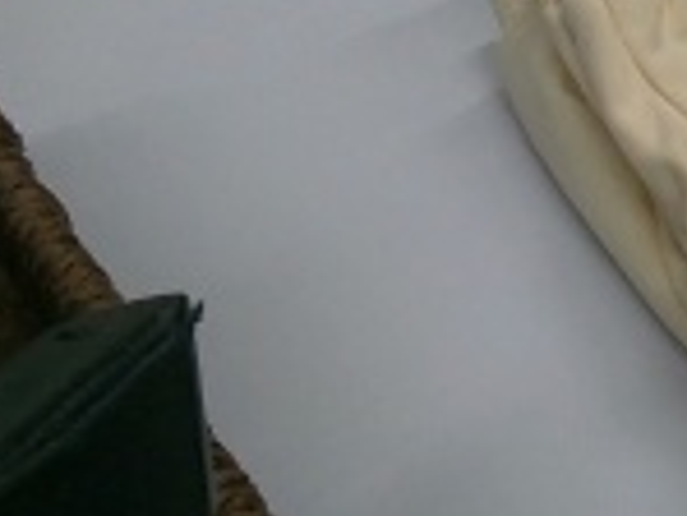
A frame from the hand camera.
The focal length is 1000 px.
1. Which has the larger distance to the camera, the surface at (343, 343) or the surface at (219, 186)?
surface at (219, 186)
2. Which has the larger distance to the camera, the surface at (288, 94) or the surface at (149, 278)?
surface at (288, 94)
3. Depth of the surface at (384, 43) from the viewer? Report lengths in inches.
14.1
4. Does the surface at (80, 191) sit beyond the 22 in mark from the camera?
No.
5. Compute the norm of the vector from the surface at (219, 186) to the surface at (80, 191). Report lengths in inches.
1.5
6. 20 in — is the surface at (297, 66) closer than that to the camera?
Yes.
